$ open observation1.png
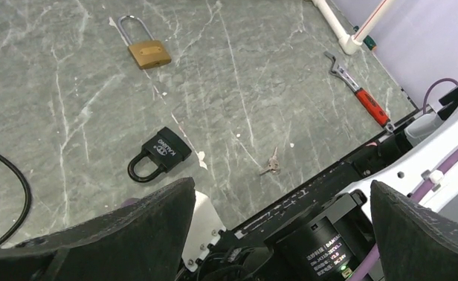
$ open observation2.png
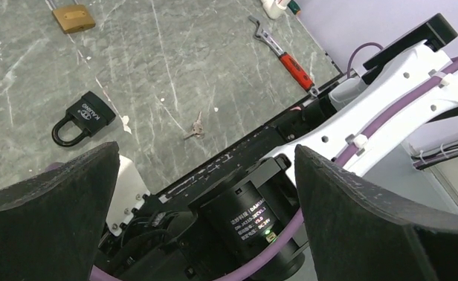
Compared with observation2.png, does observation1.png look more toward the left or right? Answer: left
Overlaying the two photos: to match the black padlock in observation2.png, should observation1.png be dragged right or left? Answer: left
